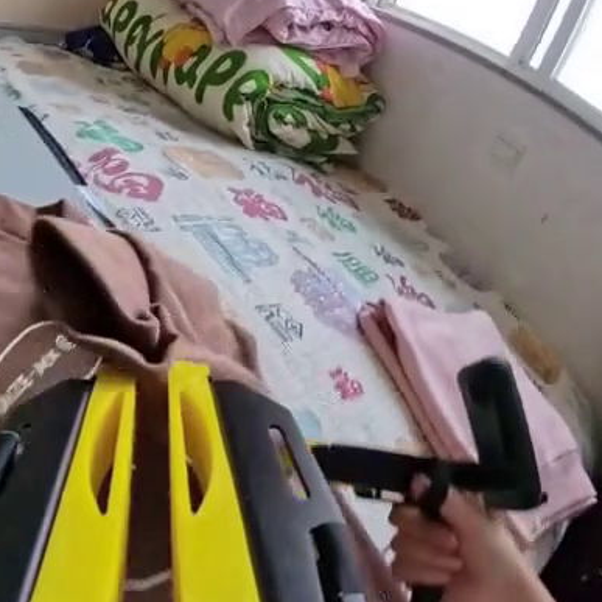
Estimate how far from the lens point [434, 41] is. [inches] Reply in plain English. The distance between the lens and point [434, 41] is 56.4 in.
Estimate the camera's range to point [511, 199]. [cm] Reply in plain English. In camera coordinates, point [511, 199] has a depth of 137.0 cm.
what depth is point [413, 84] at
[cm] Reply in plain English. From the lens, point [413, 84] is about 152.1 cm away.
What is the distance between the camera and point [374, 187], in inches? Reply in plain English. The distance between the lens and point [374, 187] is 64.2 in.
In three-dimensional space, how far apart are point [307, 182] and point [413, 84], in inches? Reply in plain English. The distance of point [307, 182] from point [413, 84] is about 24.5 in.
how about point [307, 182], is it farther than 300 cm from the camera no
